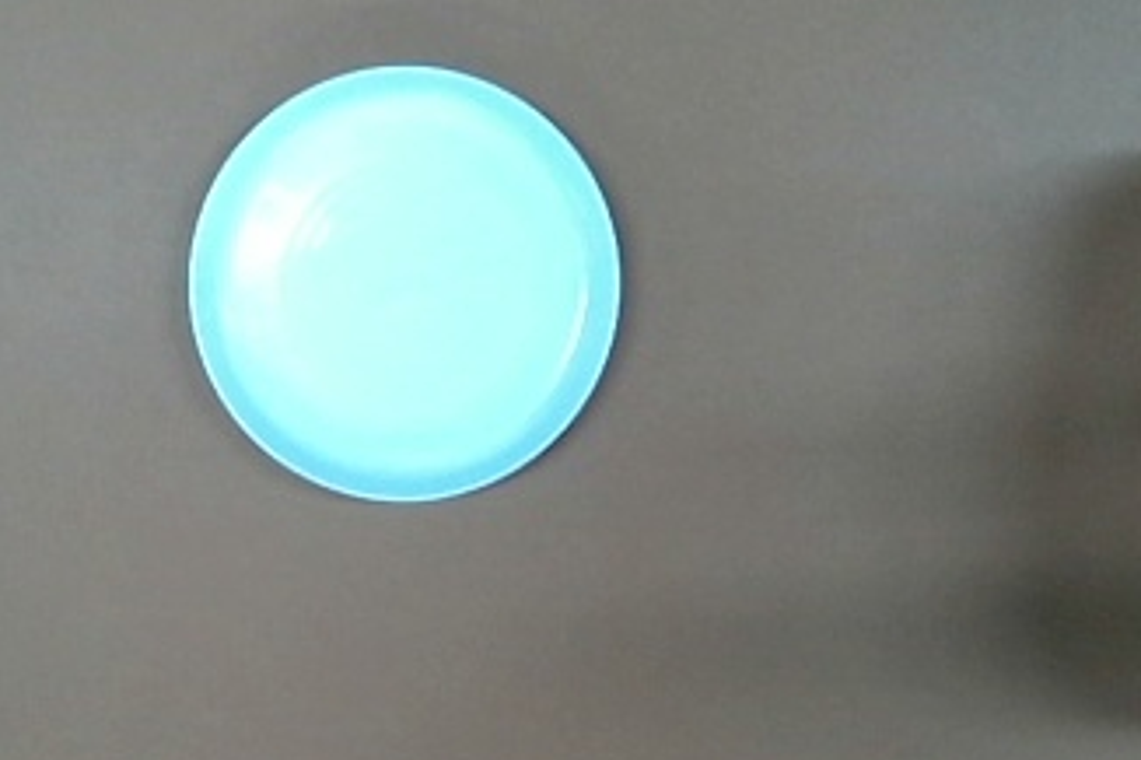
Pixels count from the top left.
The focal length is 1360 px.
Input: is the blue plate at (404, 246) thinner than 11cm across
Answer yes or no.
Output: No
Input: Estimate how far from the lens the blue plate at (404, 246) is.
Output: 0.590m from the camera.
